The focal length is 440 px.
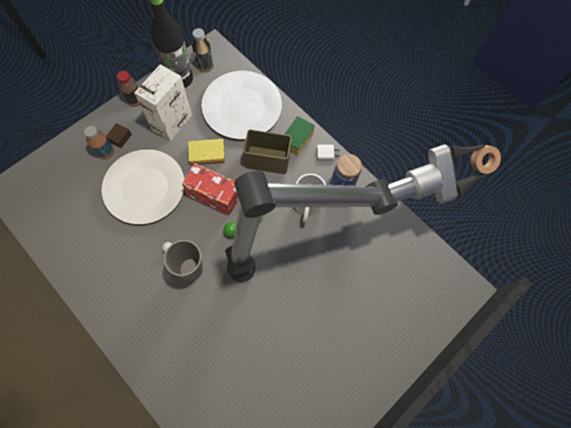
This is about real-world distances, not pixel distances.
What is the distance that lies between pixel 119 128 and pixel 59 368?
2.213ft

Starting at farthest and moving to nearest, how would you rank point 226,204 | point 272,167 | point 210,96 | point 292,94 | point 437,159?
point 292,94 → point 210,96 → point 272,167 → point 226,204 → point 437,159

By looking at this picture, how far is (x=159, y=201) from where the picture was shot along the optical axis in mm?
1146

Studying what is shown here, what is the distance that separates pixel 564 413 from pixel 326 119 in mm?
1712

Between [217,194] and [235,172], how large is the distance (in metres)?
0.13

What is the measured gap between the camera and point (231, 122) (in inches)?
48.65

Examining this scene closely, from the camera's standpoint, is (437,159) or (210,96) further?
(210,96)

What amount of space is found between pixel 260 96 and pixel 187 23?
1538mm

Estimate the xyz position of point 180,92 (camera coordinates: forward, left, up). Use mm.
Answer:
(1123, 266, 309)

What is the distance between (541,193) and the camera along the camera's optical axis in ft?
7.28

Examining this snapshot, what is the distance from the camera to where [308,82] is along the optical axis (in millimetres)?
2408

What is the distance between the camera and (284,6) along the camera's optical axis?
2.59 metres

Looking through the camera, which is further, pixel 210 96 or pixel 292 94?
pixel 292 94

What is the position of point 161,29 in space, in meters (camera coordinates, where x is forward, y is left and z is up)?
(1.075, 0.300, 0.447)

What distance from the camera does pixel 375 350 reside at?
3.405ft

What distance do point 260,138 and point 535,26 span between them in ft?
5.50

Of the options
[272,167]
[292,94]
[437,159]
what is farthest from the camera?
[292,94]

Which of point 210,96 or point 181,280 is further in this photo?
point 210,96

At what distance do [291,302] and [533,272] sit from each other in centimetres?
152.7

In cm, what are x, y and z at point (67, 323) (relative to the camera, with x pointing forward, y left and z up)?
(94.7, 46.6, -23.4)

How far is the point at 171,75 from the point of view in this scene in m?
1.08

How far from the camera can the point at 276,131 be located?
1235mm

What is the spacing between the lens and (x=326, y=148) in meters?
1.20
